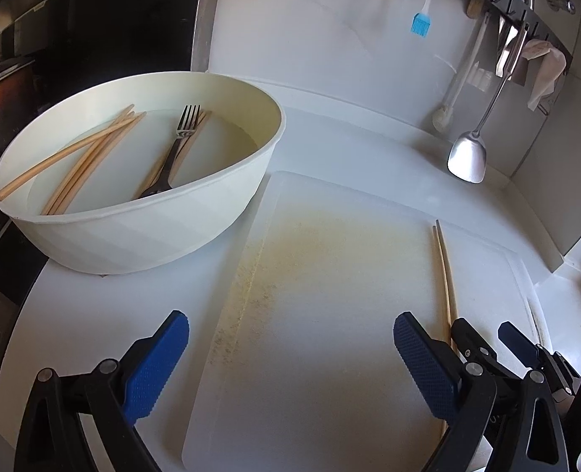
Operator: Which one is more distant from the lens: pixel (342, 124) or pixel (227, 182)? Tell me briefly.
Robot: Pixel (342, 124), I'd say.
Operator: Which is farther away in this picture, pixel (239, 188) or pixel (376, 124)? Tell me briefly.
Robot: My answer is pixel (376, 124).
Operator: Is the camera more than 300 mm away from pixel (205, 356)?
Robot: No
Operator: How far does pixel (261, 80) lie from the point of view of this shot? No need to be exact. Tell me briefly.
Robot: Close to 420 mm.
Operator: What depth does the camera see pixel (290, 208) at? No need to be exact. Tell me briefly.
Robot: Depth: 232 mm.
